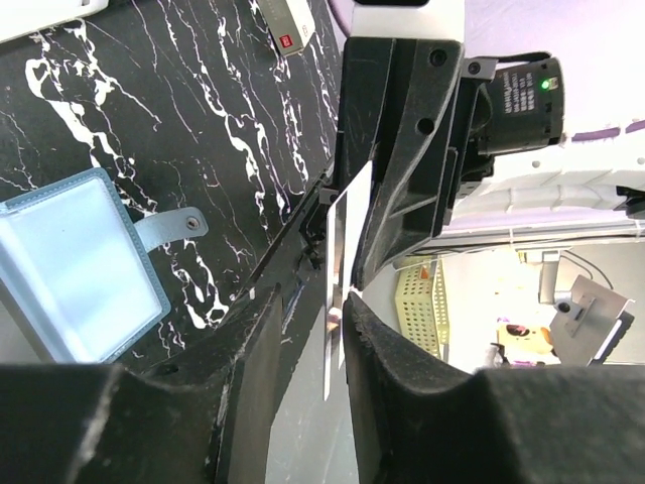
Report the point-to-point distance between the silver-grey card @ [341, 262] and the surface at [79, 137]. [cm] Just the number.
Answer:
18.0
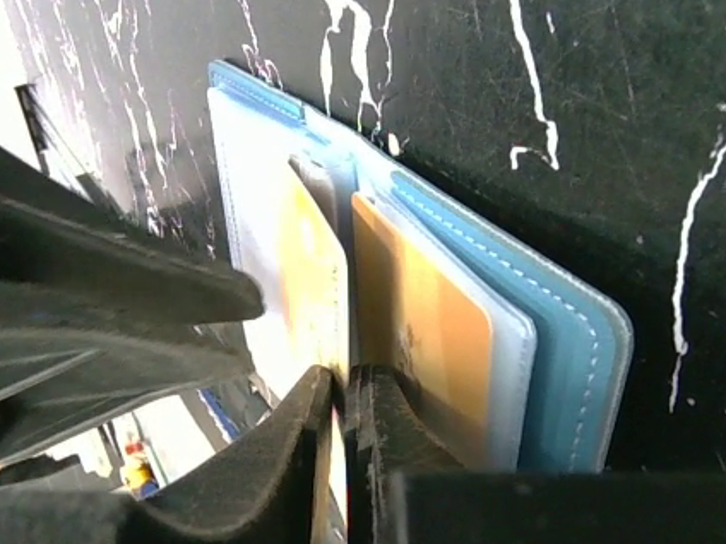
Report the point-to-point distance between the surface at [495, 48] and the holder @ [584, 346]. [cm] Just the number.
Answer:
4.6
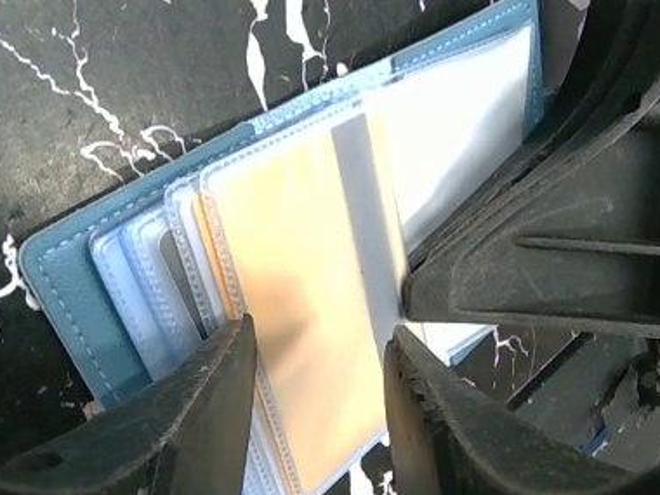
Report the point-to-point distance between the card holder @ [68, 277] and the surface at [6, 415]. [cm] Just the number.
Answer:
3.0
